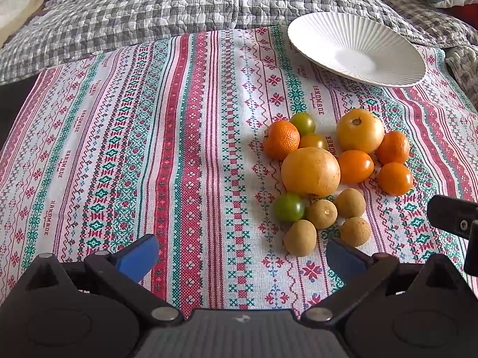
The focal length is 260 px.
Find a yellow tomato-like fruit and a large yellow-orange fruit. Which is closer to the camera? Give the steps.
Yellow tomato-like fruit: pixel (360, 130), depth ≈ 23.3 cm
Large yellow-orange fruit: pixel (310, 171), depth ≈ 20.3 cm
Depths: 20.3 < 23.3
Closer to the camera: large yellow-orange fruit
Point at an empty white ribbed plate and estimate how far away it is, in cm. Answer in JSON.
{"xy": [356, 48], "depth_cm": 35.6}
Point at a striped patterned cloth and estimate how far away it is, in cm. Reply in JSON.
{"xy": [180, 148], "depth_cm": 26.4}
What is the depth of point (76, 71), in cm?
37.3
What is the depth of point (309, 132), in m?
0.26
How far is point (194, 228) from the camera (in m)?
0.22
